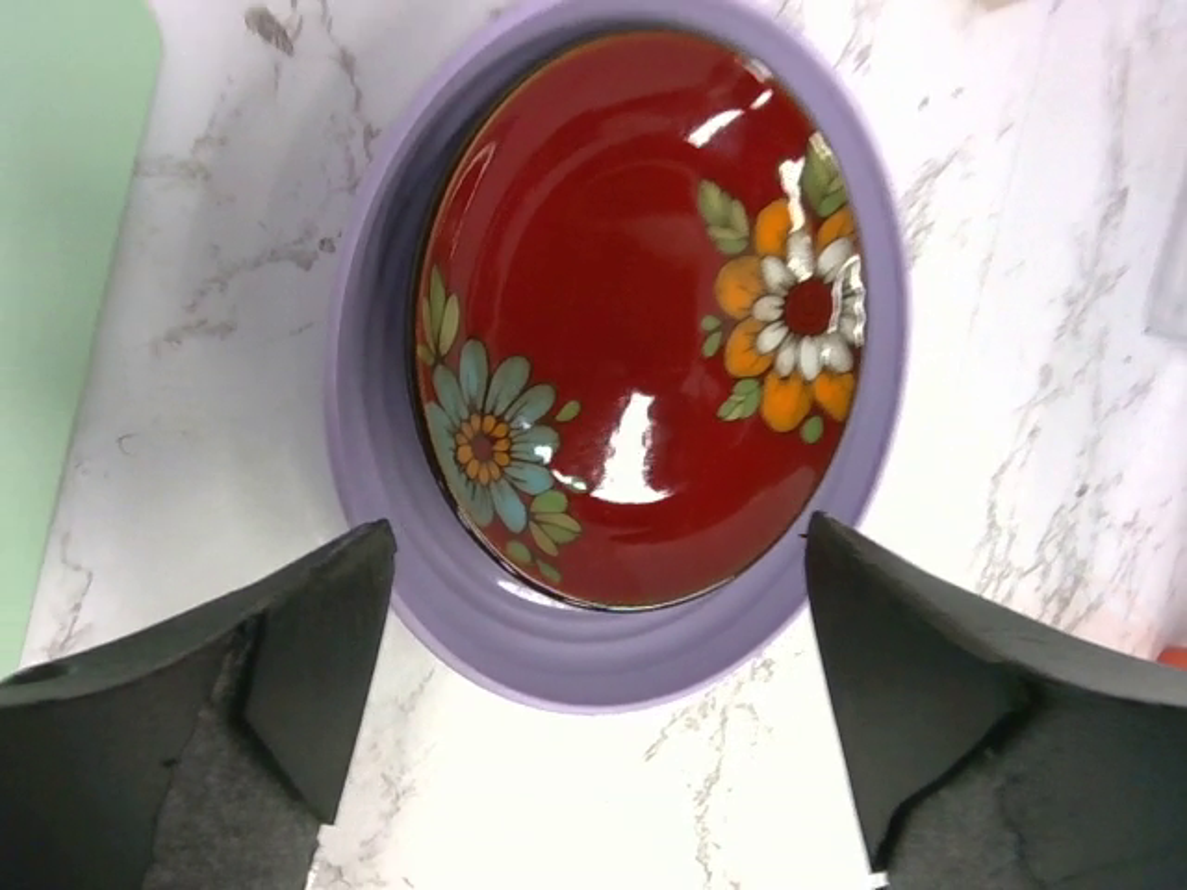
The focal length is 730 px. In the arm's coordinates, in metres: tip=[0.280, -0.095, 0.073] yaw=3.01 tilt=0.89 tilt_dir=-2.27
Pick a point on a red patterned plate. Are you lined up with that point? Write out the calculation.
Red patterned plate: pixel (640, 306)
Where the gripper would land, going straight down: (501, 498)
Offset right in the image ~ 0.047 m
Offset up in the image ~ 0.049 m
Image right, in the arm's axes = (cos(yaw), sin(yaw)) = (cos(3.01), sin(3.01)) = (-0.991, 0.131)
Image up, in the arm's axes = (-sin(yaw), cos(yaw)) = (-0.131, -0.991)
Move = offset right * image right + offset up * image up = 0.047 * (-0.991, 0.131) + 0.049 * (-0.131, -0.991) = (-0.053, -0.042) m
New position = tip + move = (0.280, -0.095) + (-0.053, -0.042) = (0.227, -0.137) m
Length of the move = sqrt((-0.053)**2 + (-0.042)**2) = 0.068 m
Lined up (within 0.02 m)? 0.068 >= 0.02, so no
